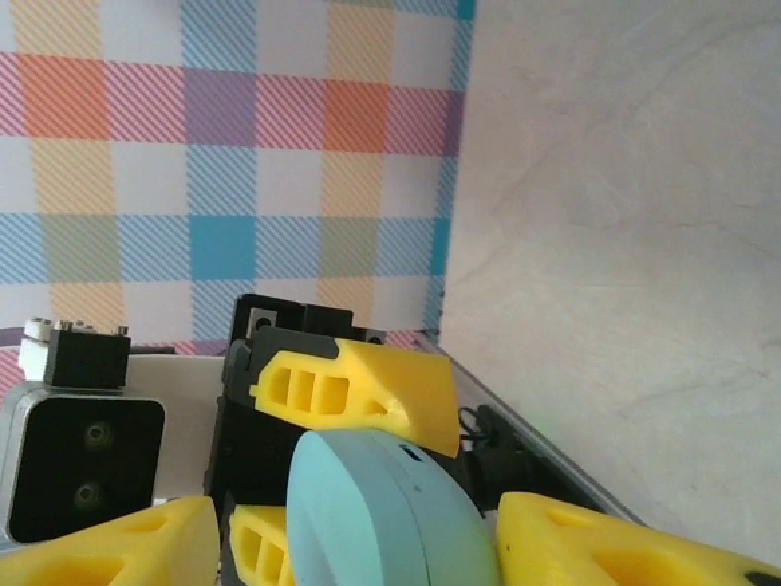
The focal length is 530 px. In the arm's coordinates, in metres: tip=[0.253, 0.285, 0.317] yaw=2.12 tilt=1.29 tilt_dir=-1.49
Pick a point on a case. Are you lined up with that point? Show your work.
Case: at (393, 550)
Where the gripper would land if lowered vertically: (354, 522)
Error right in the picture ≈ 0.010 m
Error up in the picture ≈ -0.001 m
Picture right, in the arm's axes = (cos(yaw), sin(yaw)) = (cos(2.12), sin(2.12)) = (-0.522, 0.853)
Picture up, in the arm's axes = (-sin(yaw), cos(yaw)) = (-0.853, -0.522)
Move = error right × picture right + error up × picture up = 0.010 × (-0.522, 0.853) + (-0.001) × (-0.853, -0.522) = (-0.004, 0.009) m
Goal = tip + move = (0.253, 0.285) + (-0.004, 0.009) = (0.249, 0.294) m
Distance to move = √((-0.004)² + 0.009²) = 0.010 m
Lined up (within 0.02 m)? 0.010 < 0.02, so yes
